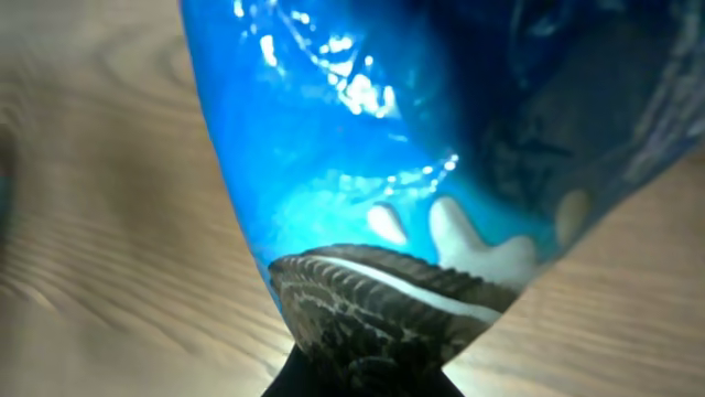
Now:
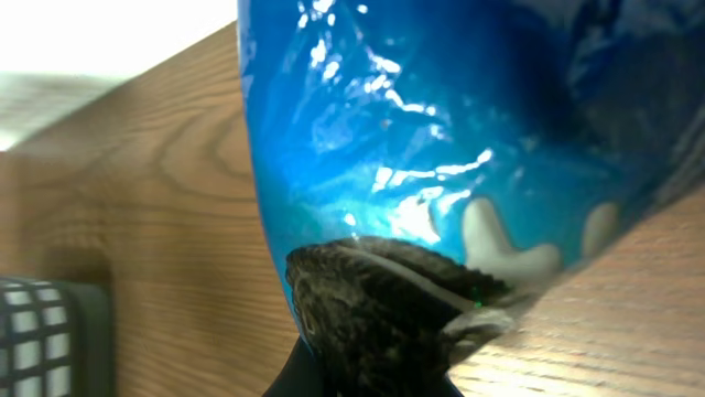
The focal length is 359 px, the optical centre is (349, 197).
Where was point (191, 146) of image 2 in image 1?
[142, 49]
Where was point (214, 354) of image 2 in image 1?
[126, 238]
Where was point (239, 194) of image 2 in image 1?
[184, 103]
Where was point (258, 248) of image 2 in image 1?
[192, 152]
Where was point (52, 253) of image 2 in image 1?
out of view
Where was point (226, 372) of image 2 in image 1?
[136, 253]
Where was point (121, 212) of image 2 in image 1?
[43, 93]
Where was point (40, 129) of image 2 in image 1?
out of view
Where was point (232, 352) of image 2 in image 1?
[147, 237]
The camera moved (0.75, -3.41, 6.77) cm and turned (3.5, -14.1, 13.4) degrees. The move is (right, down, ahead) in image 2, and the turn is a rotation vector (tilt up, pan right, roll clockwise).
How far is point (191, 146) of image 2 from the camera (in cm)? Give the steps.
In image 1: (142, 49)
Lens distortion: small
Corrected for the turn = (142, 49) rotated by (-3.5, 14.1, -13.4) degrees = (227, 124)
Shift in x = 227 - 191 = 36 px
Pixels from centre = 227 - 349 = -122 px
Depth = (focal length × move right - pixels from centre × move ahead) / shift = (359 × 0.75 - (-122) × 6.77) / 36 = (269.25 - (-825.94)) / 36 = 1095.19 / 36 = 30.4 cm
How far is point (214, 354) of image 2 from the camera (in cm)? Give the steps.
In image 1: (126, 238)
Lens distortion: small
Corrected for the turn = (126, 238) rotated by (-3.5, 14.1, -13.4) degrees = (247, 291)
Shift in y = 291 - 354 = -63 px
Pixels from centre = 291 - 197 = 94 px
Depth = (focal length × move down - pixels from centre × move ahead) / shift = (359 × (-3.41) - 94 × 6.77) / (-63) = (-1224.19 - 636.38) / (-63) = -1860.57 / (-63) = 29.5 cm
